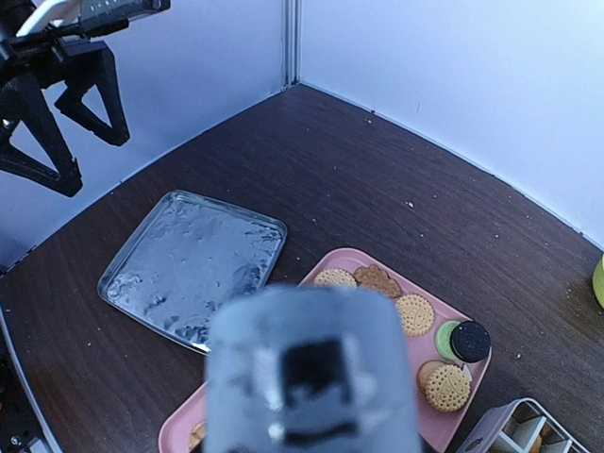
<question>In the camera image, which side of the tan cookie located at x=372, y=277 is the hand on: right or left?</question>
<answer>left</answer>
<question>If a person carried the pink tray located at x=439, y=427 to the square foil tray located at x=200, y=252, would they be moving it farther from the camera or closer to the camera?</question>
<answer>farther</answer>
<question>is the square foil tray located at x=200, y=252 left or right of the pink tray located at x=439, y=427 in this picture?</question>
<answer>left</answer>
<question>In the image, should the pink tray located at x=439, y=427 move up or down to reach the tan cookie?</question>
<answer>up</answer>
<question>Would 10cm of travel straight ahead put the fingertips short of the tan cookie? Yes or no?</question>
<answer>yes</answer>
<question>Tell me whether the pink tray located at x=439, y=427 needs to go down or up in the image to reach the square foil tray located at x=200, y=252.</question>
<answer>up</answer>
